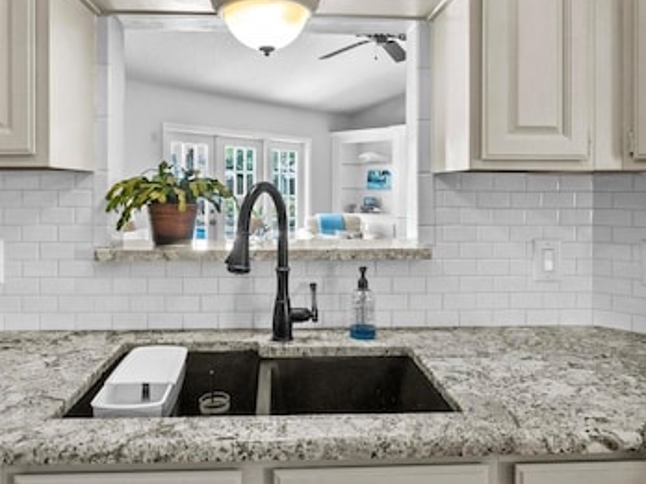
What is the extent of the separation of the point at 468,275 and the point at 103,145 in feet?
3.80

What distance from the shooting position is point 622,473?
42.5 inches

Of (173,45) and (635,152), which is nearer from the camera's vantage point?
(635,152)

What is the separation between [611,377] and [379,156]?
5826 millimetres

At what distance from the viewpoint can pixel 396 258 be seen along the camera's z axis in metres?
1.66

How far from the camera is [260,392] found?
55.5 inches

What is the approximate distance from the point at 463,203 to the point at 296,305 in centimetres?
59

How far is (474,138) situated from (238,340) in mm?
817

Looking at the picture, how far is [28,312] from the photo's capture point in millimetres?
1586

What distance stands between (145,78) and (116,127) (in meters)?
3.42

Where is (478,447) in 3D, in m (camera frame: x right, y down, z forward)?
(0.26, 0.35, 1.02)

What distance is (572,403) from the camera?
1154 mm

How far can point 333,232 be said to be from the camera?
2542 millimetres

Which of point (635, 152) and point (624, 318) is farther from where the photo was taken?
point (624, 318)

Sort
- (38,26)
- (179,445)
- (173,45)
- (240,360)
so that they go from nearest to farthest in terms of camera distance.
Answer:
1. (179,445)
2. (38,26)
3. (240,360)
4. (173,45)

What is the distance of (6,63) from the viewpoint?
1223 mm

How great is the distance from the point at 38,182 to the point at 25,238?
6.4 inches

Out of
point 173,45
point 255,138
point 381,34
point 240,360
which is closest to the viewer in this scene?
point 240,360

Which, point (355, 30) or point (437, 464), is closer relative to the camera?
point (437, 464)

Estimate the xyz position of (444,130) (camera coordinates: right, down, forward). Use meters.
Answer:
(0.34, -0.32, 1.56)

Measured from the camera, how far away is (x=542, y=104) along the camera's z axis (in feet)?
4.43

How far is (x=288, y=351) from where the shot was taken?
1.52 metres

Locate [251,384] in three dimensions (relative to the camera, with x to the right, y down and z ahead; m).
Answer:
(-0.20, 0.38, 1.54)
